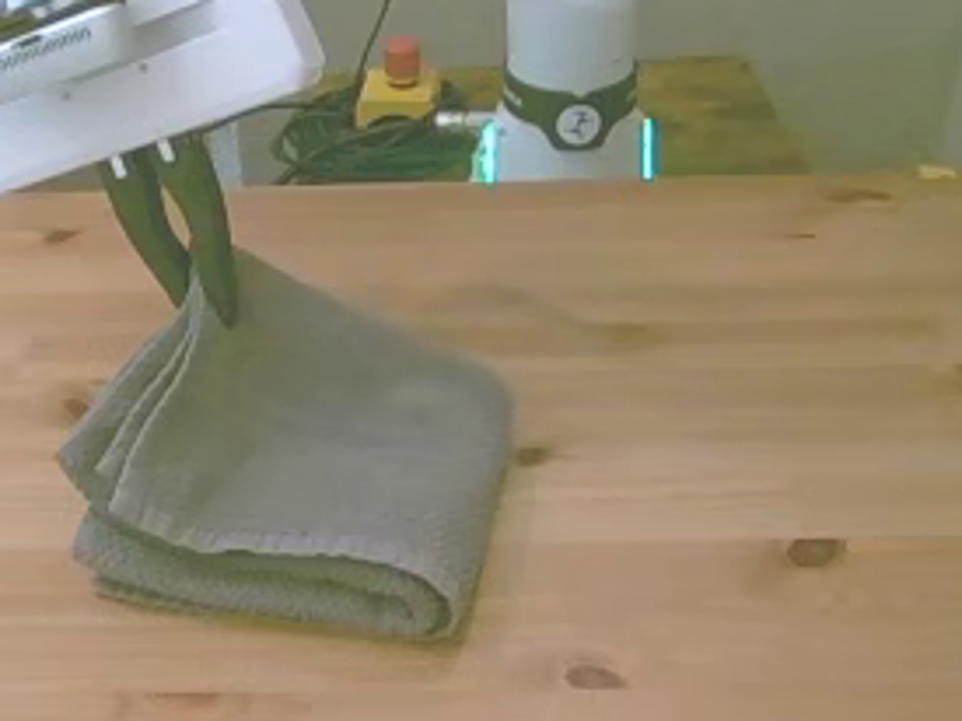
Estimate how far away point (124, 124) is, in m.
0.672
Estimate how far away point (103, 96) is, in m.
0.671
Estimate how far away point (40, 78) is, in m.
0.679
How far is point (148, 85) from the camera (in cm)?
66.3
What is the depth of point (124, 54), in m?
0.664
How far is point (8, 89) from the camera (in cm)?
68.6
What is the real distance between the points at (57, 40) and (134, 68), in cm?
4.1
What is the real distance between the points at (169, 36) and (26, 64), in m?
0.078
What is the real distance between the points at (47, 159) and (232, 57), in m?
0.114
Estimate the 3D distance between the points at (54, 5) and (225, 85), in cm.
8.9
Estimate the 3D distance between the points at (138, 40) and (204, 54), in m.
0.035
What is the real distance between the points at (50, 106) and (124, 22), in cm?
5.9
